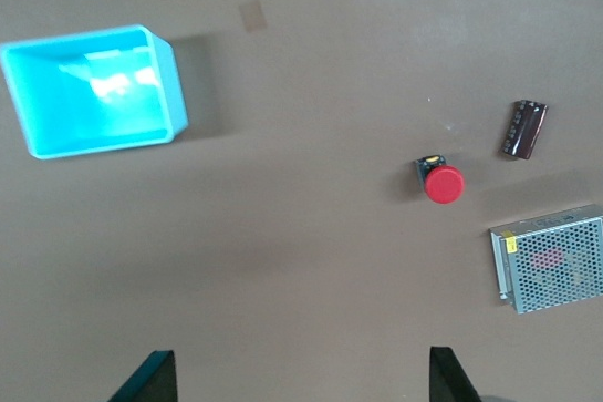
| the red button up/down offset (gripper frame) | 5.5 centimeters up |
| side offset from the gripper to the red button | 12.2 centimeters right |
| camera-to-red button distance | 42.4 centimeters |
